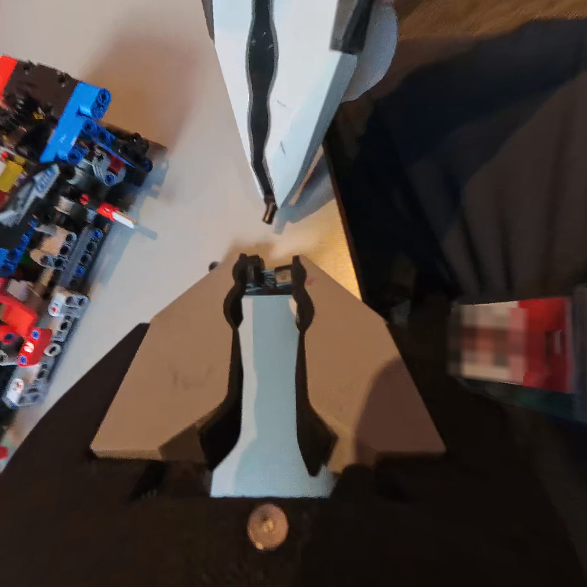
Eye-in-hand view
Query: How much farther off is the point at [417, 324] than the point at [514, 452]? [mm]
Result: 87
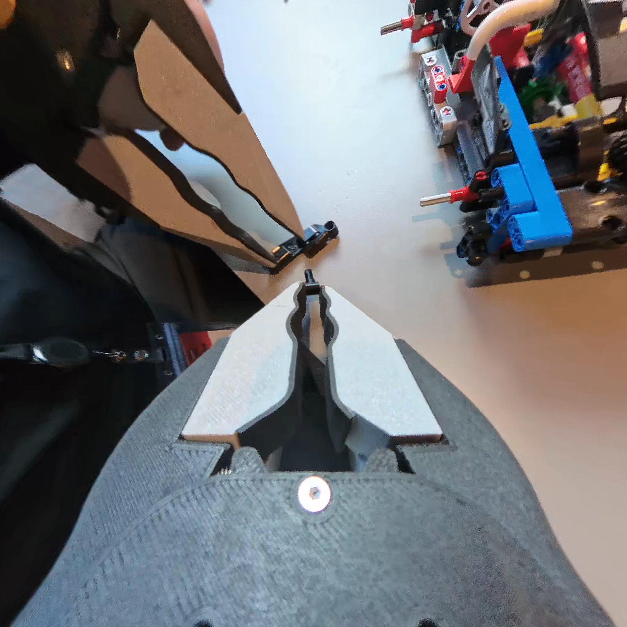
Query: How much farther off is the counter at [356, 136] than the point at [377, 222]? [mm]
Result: 26
